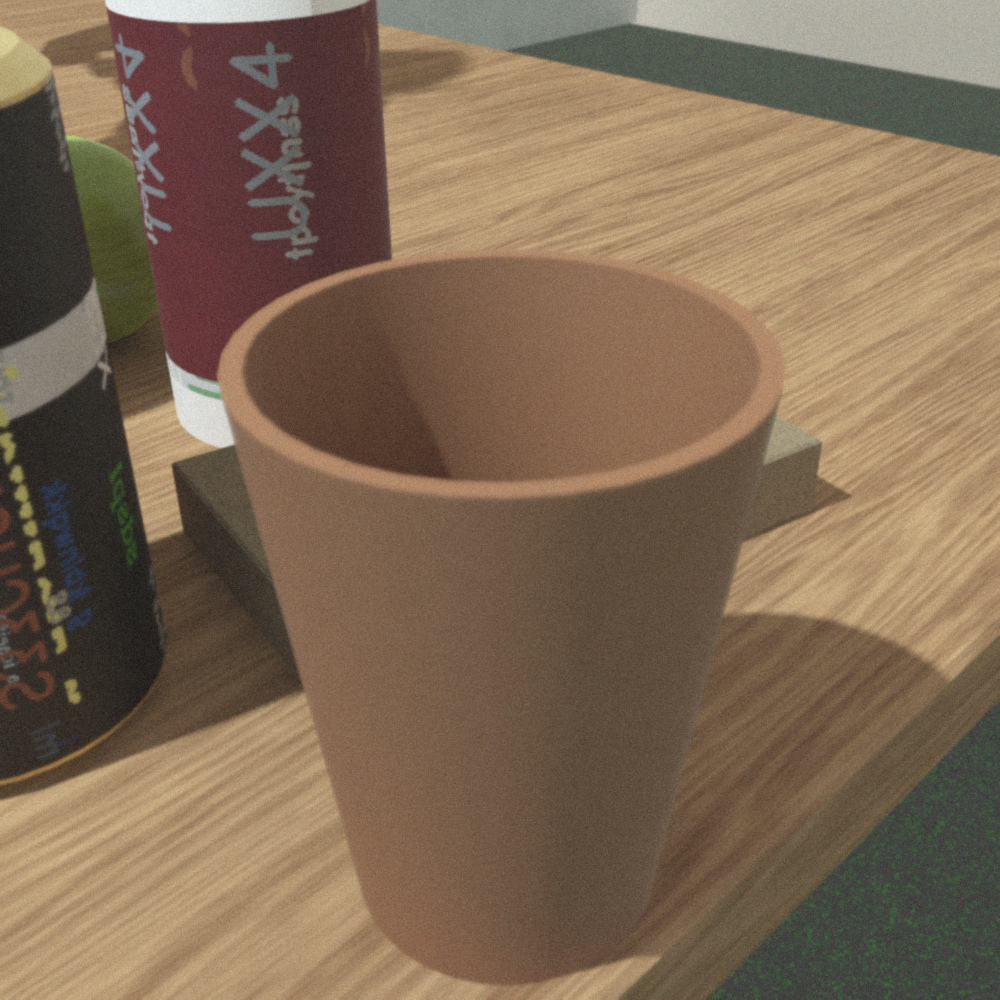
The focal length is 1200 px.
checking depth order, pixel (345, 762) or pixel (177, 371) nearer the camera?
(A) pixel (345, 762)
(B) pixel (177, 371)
(A) pixel (345, 762)
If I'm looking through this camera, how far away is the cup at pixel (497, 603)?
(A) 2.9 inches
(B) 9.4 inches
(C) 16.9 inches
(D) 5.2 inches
(D) 5.2 inches
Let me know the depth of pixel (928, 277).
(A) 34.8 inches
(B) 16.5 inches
(B) 16.5 inches
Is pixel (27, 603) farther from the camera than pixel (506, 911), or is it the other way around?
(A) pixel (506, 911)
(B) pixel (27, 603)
(B) pixel (27, 603)
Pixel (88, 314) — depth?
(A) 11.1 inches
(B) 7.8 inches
(B) 7.8 inches
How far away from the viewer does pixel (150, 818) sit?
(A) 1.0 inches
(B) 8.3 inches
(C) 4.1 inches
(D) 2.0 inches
(B) 8.3 inches
